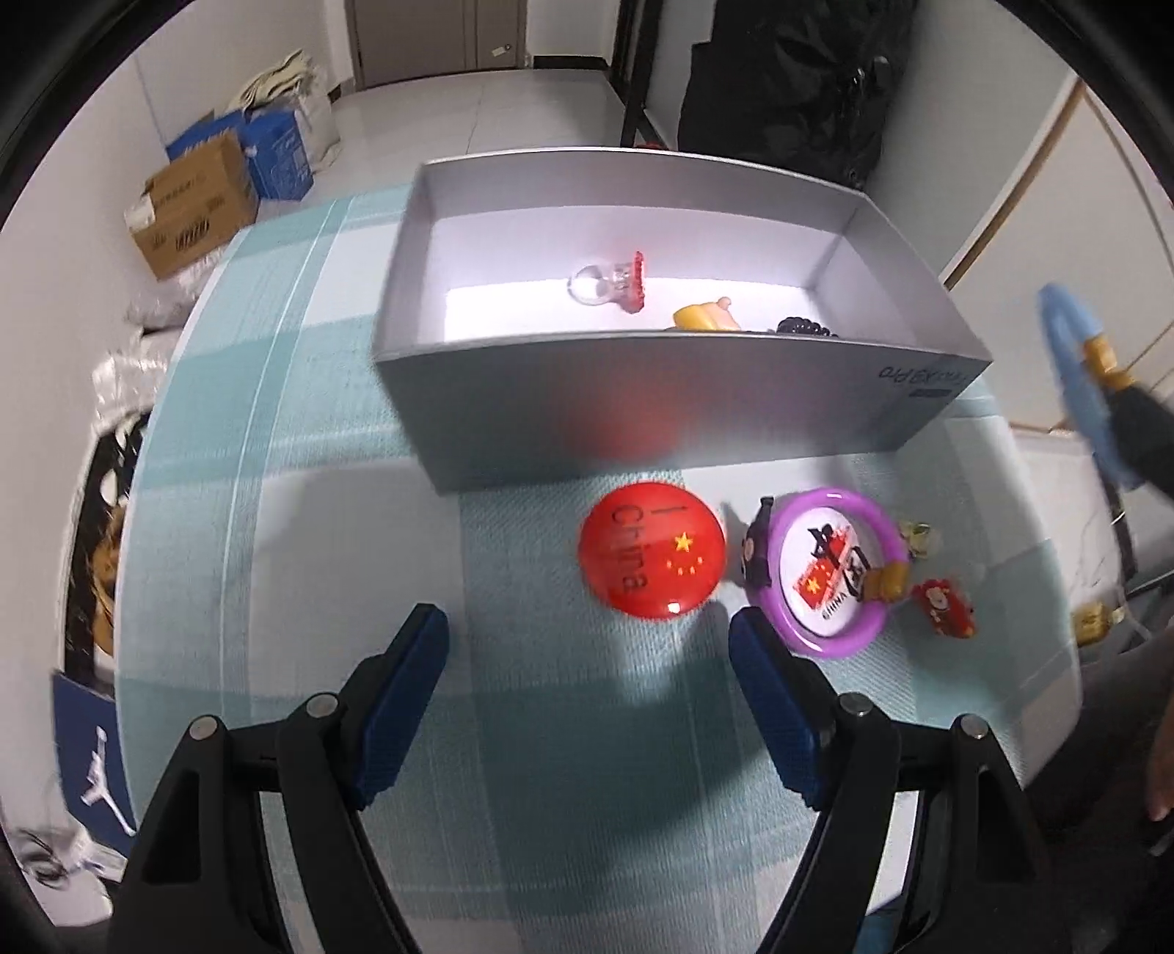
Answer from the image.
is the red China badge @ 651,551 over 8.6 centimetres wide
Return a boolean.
False
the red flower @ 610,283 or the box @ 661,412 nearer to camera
The box
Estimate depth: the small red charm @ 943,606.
11.9 centimetres
